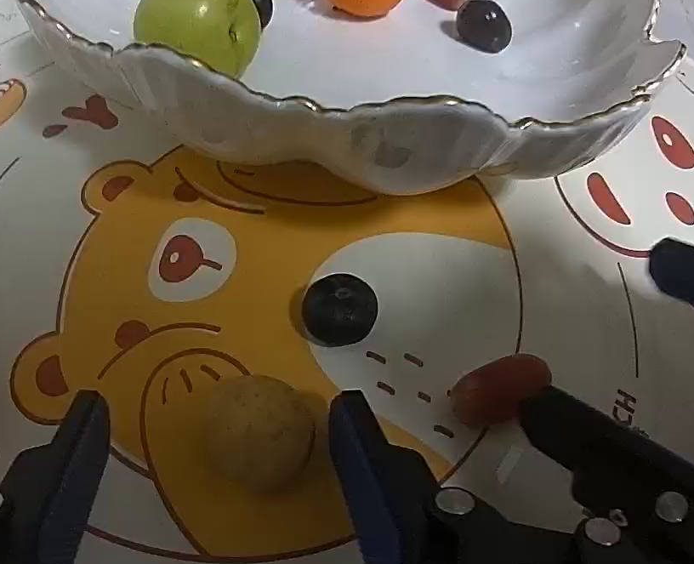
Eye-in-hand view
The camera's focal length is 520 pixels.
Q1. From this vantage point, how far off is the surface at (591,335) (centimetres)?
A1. ~16.6 centimetres

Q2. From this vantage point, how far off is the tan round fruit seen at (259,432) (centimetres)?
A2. ~11.4 centimetres

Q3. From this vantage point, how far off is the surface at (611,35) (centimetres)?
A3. ~20.6 centimetres

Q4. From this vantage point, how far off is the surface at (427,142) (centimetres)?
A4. ~11.6 centimetres

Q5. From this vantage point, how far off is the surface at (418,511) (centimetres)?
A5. ~8.2 centimetres

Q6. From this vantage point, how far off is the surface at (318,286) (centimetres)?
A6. ~14.8 centimetres

